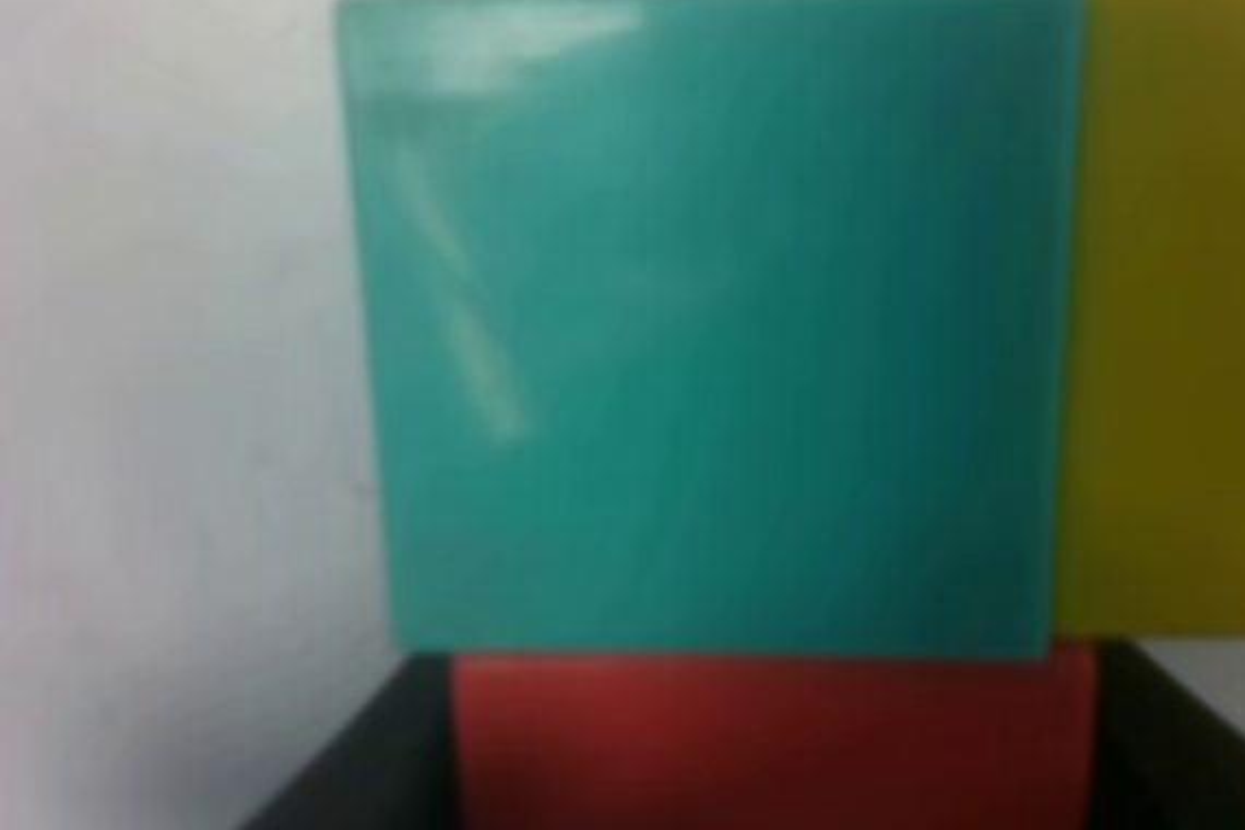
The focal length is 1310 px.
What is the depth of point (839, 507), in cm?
8.6
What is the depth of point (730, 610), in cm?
8.8
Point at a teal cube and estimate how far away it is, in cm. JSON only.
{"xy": [715, 252], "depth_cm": 8.1}
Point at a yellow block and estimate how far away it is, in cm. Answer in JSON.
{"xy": [1230, 457], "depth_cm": 8.7}
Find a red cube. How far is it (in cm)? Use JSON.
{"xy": [575, 743], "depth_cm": 9.4}
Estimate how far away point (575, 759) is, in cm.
9.4
